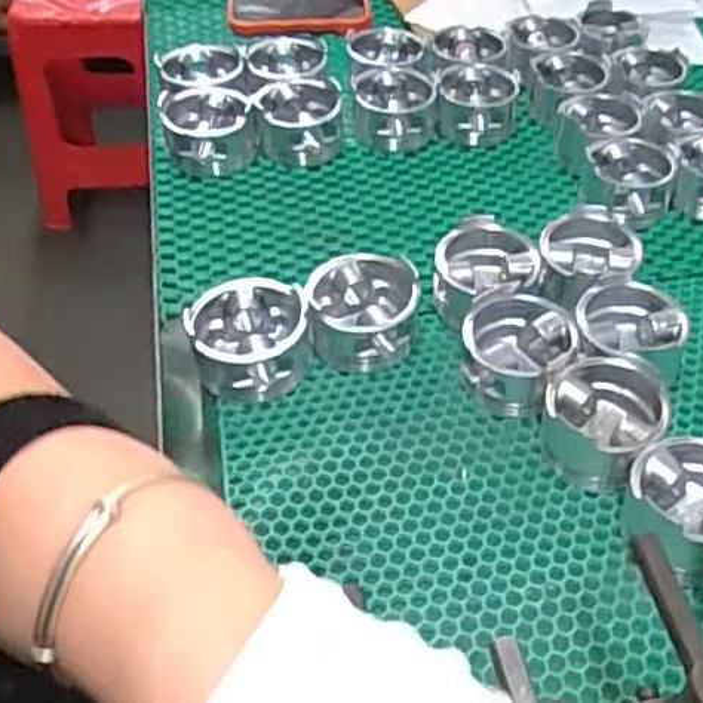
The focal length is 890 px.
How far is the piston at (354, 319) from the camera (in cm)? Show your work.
Edge pixels: (361, 252), (361, 372)
Physical size ~ 8.6 cm
Apparent size = 372 - 252 = 120 px
Distance from the camera = focal length * physical size / apparent size = 890 * 8.6 / 120 = 63.8 cm
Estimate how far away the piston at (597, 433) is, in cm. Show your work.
Edge pixels: (604, 356), (604, 493)
Physical size ~ 9.0 cm
Apparent size = 493 - 356 = 137 px
Distance from the camera = focal length * physical size / apparent size = 890 * 9.0 / 137 = 58.5 cm
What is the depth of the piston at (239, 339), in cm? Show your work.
Edge pixels: (183, 329), (308, 329)
Physical size ~ 8.7 cm
Apparent size = 308 - 183 = 125 px
Distance from the camera = focal length * physical size / apparent size = 890 * 8.7 / 125 = 61.9 cm
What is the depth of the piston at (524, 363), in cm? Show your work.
Edge pixels: (520, 292), (520, 417)
Physical size ~ 8.8 cm
Apparent size = 417 - 292 = 125 px
Distance from the camera = focal length * physical size / apparent size = 890 * 8.8 / 125 = 62.7 cm
